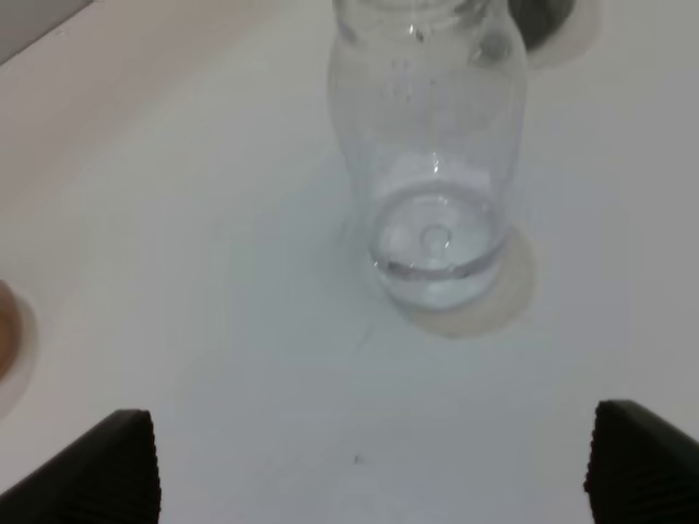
So how far away from us is pixel (249,207) in this picture (cm)? A rough figure will do. Answer: roughly 28 cm
Does the camera see pixel (57,282) from a shorter distance than pixel (188,449)? Answer: no
How far does pixel (284,444) lie from the point of view of this shot (cm)? A rough figure will do. Answer: roughly 22 cm
How far off is pixel (212,474) from whoever took this picture (cm)? A rough figure will do. Answer: roughly 22 cm
Need depth of pixel (369,462) from the camera. Use cm. A rough figure will do. Answer: roughly 22 cm
How far are pixel (188,449) and pixel (286,478) from each other (cm)? A rough figure will do. Answer: roughly 4 cm
